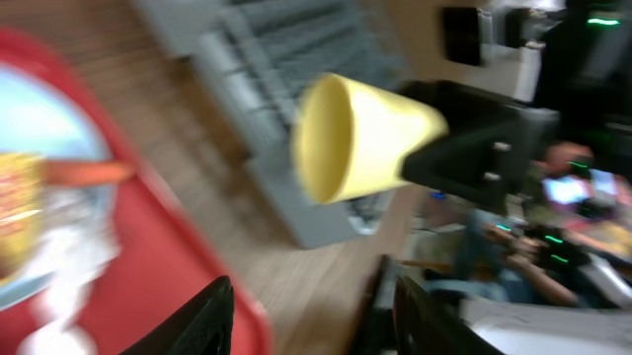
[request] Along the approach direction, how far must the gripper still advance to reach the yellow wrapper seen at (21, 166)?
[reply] ~9.5 centimetres
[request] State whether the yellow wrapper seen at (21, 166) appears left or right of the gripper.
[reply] Left
